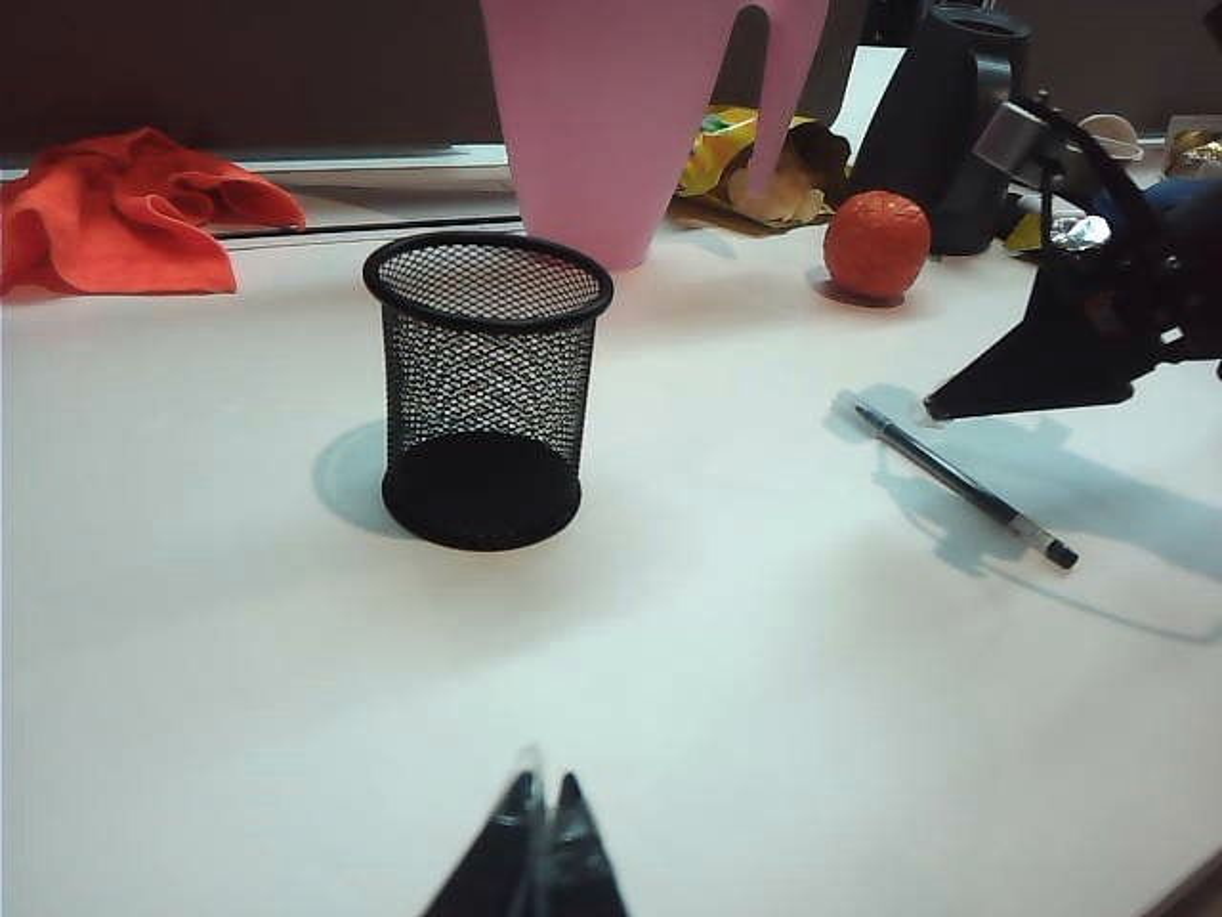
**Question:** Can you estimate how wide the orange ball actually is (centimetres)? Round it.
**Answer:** 7 centimeters

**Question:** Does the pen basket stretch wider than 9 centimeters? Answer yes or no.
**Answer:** no

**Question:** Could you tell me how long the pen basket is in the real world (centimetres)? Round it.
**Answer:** 13 centimeters

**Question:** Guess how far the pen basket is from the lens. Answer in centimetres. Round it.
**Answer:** 31 centimeters

